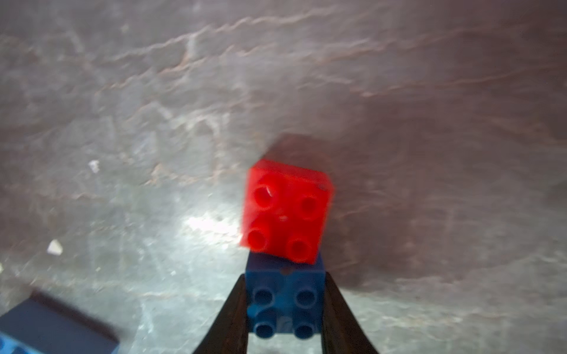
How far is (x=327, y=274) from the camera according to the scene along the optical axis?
93 millimetres

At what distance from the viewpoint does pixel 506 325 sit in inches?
3.83

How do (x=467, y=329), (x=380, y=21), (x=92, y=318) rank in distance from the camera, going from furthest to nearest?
(x=92, y=318), (x=467, y=329), (x=380, y=21)

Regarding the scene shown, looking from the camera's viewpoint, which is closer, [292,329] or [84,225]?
[292,329]

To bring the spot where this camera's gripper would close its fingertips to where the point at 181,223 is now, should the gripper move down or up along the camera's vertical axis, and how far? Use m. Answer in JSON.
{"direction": "up", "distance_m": 0.026}

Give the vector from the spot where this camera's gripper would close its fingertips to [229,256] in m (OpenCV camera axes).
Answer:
(-0.027, -0.010, 0.010)

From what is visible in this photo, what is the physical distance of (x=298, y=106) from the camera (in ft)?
0.281

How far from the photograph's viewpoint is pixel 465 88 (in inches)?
3.06

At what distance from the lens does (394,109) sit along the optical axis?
0.269 ft

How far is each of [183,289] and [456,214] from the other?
0.143 meters

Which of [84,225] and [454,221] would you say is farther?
[84,225]

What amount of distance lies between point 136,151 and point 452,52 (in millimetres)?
142

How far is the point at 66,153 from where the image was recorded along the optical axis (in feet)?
0.335

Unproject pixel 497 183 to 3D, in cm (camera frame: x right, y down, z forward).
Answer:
(9.2, 0.4, 8.4)

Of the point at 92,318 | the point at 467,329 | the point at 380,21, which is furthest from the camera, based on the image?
the point at 92,318

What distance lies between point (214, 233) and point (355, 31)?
105 mm

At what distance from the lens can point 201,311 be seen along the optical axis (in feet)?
0.377

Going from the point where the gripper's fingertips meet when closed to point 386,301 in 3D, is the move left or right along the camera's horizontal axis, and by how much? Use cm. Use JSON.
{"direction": "right", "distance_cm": 5.4}

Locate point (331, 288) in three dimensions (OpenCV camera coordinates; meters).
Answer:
(0.022, 0.045, 0.084)

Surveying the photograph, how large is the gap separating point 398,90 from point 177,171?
4.09 inches

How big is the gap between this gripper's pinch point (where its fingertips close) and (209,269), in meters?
0.041

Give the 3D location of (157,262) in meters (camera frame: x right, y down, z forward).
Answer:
(-0.068, 0.046, 0.111)

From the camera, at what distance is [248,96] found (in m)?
0.087

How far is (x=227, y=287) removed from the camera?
10.9cm

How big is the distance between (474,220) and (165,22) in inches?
6.14

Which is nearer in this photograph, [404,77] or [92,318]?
[404,77]

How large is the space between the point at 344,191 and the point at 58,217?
156mm
